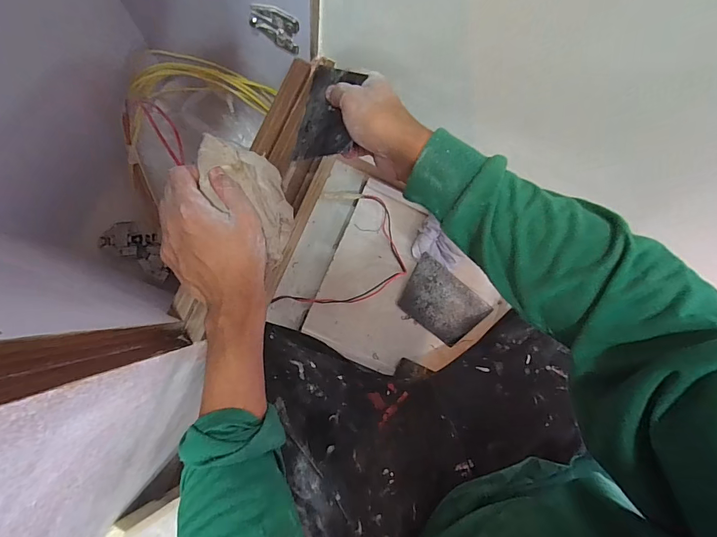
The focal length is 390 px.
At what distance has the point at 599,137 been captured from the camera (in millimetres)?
453

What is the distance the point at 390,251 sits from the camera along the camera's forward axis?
2.147 feet

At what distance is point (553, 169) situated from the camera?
1.610ft

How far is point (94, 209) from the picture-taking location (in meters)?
0.590

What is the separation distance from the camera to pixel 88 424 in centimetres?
24.0

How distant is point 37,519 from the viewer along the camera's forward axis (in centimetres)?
22.7

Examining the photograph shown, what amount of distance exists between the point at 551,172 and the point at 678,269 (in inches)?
10.29

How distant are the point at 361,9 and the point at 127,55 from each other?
1.124ft

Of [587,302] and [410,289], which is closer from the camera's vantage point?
[587,302]

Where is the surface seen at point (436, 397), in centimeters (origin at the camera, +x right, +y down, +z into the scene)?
(10.2, 16.8, 51.4)

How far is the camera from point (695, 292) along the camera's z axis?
0.840 ft

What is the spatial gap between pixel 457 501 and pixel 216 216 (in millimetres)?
407

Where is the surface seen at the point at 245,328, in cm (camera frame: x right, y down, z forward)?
(-10.2, 5.4, 35.4)

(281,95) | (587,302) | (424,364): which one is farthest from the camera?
(424,364)

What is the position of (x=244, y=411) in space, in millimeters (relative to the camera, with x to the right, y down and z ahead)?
(-97, 122, 335)

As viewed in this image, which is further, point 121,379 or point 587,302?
point 587,302

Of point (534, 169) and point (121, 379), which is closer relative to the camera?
point (121, 379)

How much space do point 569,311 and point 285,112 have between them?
13.60 inches

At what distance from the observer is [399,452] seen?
0.467 m

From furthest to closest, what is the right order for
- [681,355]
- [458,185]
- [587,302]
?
[458,185]
[587,302]
[681,355]

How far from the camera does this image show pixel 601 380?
0.287m

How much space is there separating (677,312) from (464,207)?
158 millimetres

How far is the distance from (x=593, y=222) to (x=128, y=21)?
595 millimetres
